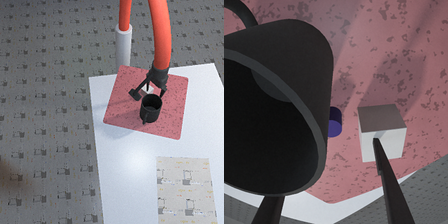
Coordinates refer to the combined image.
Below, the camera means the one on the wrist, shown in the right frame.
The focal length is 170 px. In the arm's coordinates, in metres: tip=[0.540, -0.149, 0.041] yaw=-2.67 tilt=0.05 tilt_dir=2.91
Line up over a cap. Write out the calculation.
Cap: at (335, 122)
Spot straight below the gripper: (336, 129)
Error right in the picture ≈ -0.001 m
Error up in the picture ≈ 0.009 m
Picture right, in the arm's axes = (cos(yaw), sin(yaw)) = (cos(-2.67), sin(-2.67)) = (-0.891, -0.454)
Picture up, in the arm's axes = (-sin(yaw), cos(yaw)) = (0.454, -0.891)
Move = error right × picture right + error up × picture up = -0.001 × (-0.891, -0.454) + 0.009 × (0.454, -0.891) = (0.005, -0.008) m
New position = tip + move = (0.540, -0.149) + (0.005, -0.008) = (0.545, -0.157) m
Length of the move = √(0.005² + (-0.008)²) = 0.009 m
Lined up before moving (within 0.02 m)? 0.009 < 0.02, so yes
